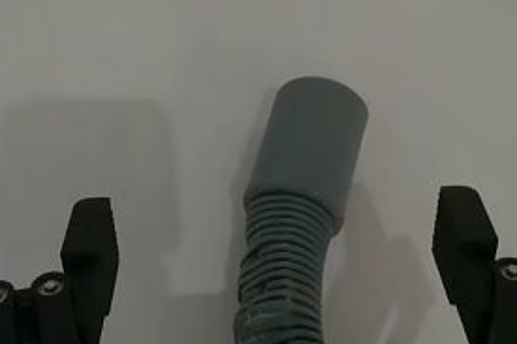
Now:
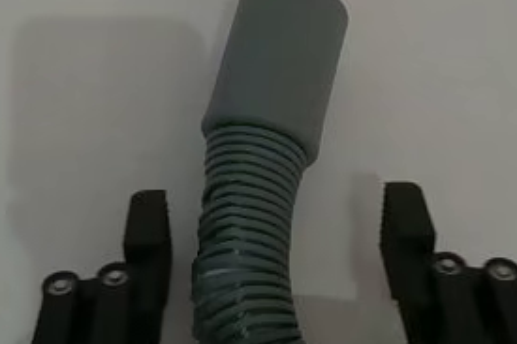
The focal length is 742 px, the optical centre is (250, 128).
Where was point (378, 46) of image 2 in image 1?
[385, 136]
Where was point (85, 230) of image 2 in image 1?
[124, 289]
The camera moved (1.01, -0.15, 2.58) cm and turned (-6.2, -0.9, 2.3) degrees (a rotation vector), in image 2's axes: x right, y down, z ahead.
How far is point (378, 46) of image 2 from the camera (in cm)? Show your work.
Same point in image 1: (385, 136)
Lens distortion: small
Corrected for the turn = (385, 136) rotated by (6.2, 0.9, -2.3) degrees = (396, 50)
Shift in x = 396 - 378 = 18 px
Pixels from centre = 396 - 250 = 146 px
Depth = (focal length × move right - pixels from centre × move ahead) / shift = (742 × 1.01 - 146 × 2.58) / 18 = (749.42 - 376.68) / 18 = 372.74 / 18 = 20.7 cm
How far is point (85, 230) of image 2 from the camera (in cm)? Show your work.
Same point in image 1: (124, 289)
Lens distortion: small
Corrected for the turn = (124, 289) rotated by (6.2, 0.9, -2.3) degrees = (143, 211)
Shift in x = 143 - 85 = 58 px
Pixels from centre = 143 - 250 = -107 px
Depth = (focal length × move right - pixels from centre × move ahead) / shift = (742 × 1.01 - (-107) × 2.58) / 58 = (749.42 - (-276.06)) / 58 = 1025.48 / 58 = 17.7 cm
